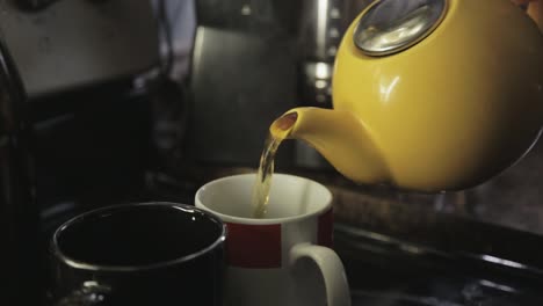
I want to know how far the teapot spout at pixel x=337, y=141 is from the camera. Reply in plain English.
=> Maybe 0.578 m.
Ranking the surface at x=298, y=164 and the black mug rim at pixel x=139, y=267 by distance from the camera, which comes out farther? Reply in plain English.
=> The surface at x=298, y=164, by depth.
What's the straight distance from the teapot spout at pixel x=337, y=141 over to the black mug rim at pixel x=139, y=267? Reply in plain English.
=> I get 0.158 m.
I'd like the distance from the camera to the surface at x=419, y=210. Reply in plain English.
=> 0.668 m or so.
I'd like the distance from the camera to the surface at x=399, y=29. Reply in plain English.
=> It's about 0.566 m away.
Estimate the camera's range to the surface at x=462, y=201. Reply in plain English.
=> Somewhere near 0.666 m.
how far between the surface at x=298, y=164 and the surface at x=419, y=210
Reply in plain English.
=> Roughly 0.115 m.
